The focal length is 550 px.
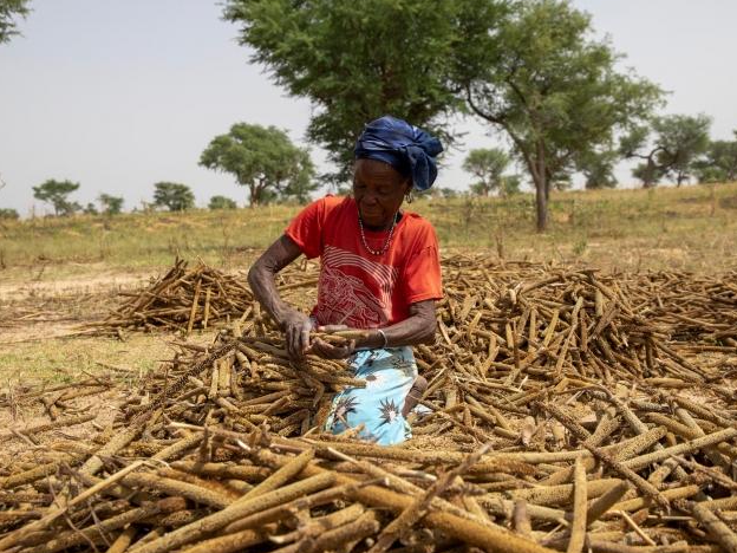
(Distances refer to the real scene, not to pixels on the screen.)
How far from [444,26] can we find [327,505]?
49.6ft

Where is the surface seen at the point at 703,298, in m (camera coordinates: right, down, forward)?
(3.19, 0.21, 5.13)

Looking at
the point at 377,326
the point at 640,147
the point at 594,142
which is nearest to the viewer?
the point at 377,326

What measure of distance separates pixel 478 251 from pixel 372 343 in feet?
32.2

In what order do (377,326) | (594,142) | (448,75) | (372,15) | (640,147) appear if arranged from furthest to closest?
(640,147), (594,142), (448,75), (372,15), (377,326)

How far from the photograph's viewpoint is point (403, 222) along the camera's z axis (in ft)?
9.08

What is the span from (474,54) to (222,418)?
1586cm

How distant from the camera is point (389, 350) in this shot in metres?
2.78

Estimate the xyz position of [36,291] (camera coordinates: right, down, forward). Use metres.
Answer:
(-4.99, 0.22, 8.51)

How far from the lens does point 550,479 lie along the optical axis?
168 cm

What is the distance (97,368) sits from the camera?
4546 mm

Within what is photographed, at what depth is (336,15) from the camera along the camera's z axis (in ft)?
46.7

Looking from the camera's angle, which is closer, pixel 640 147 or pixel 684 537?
pixel 684 537

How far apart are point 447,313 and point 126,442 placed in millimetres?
2739

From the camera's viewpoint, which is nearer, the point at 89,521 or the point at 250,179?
the point at 89,521

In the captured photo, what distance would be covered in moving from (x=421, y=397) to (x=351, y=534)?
6.05 feet

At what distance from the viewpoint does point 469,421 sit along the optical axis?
112 inches

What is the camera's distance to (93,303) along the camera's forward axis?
7.46 m

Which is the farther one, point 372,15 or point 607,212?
point 607,212

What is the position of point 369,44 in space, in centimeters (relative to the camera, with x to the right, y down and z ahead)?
(2, -610, 1459)

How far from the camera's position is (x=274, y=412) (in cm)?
264

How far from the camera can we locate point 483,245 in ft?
43.4

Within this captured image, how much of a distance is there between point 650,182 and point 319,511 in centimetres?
5360
